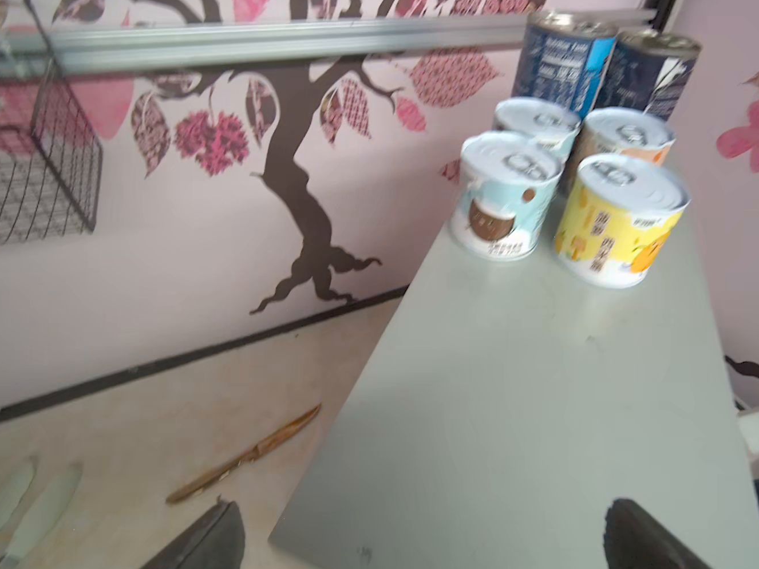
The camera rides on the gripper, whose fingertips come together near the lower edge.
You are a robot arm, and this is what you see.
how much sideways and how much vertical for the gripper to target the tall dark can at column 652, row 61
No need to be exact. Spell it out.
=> eight inches right and five inches up
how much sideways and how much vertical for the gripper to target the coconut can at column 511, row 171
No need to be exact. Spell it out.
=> three inches right and two inches up
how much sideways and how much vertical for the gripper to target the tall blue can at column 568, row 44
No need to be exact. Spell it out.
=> five inches right and five inches up
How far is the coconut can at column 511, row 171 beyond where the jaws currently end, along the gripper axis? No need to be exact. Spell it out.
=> eight inches
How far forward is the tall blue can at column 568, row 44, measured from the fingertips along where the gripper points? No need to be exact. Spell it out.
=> thirteen inches
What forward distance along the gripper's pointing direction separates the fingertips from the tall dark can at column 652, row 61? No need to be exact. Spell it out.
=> thirteen inches
